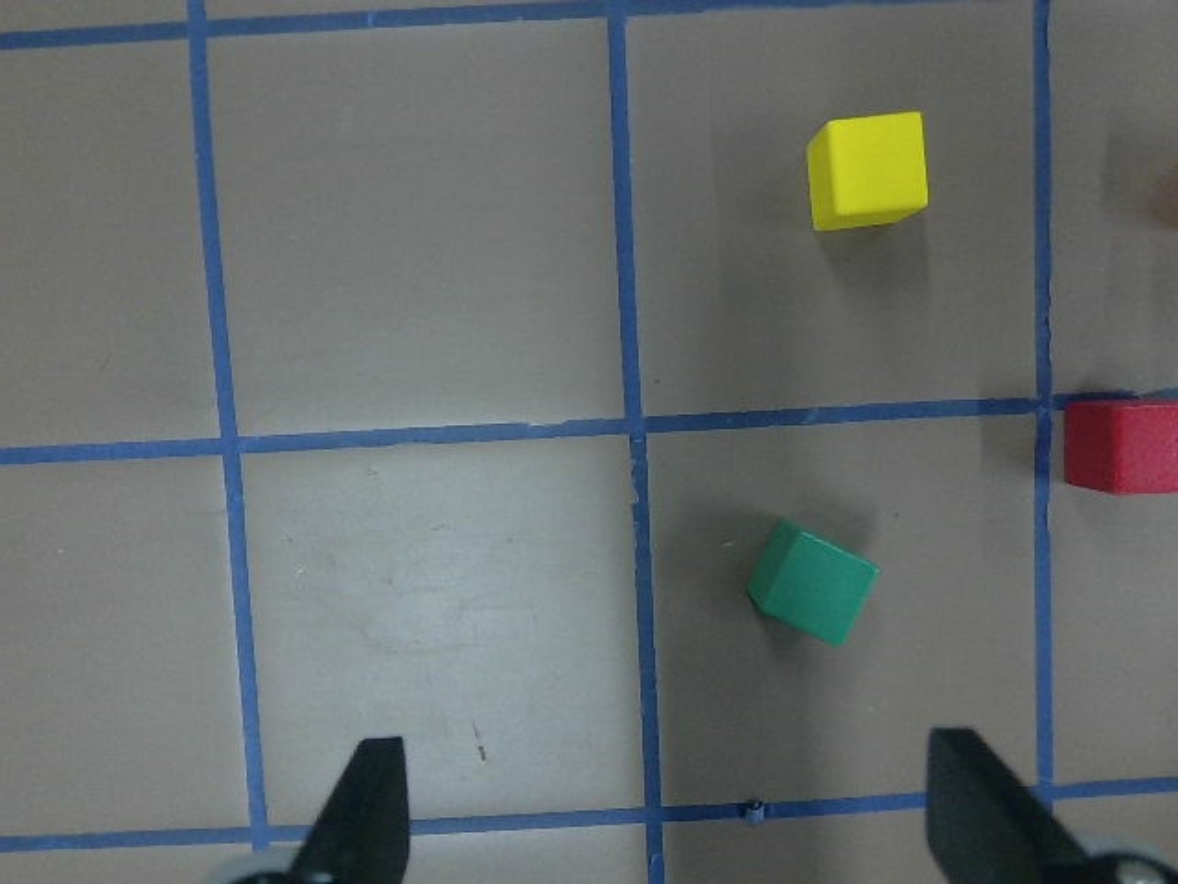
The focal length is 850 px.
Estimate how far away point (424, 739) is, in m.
0.51
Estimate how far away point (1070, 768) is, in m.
0.52
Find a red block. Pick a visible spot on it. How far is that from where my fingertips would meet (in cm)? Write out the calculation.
Where the fingertips would meet: pixel (660, 751), depth: about 16.0 cm
Red block: pixel (1118, 442), depth: about 45.5 cm
Ahead = object depth - fingertip depth = 45.5 - 16.0 = 29.5 cm
Right of the fingertips: about 26.7 cm
Down from the fingertips: about -5.9 cm
Straight-line distance = sqrt(ahead^2 + right^2 + down^2) = sqrt(29.5^2 + 26.7^2 + (-5.9)^2) = 40.2 cm
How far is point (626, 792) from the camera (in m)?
0.52
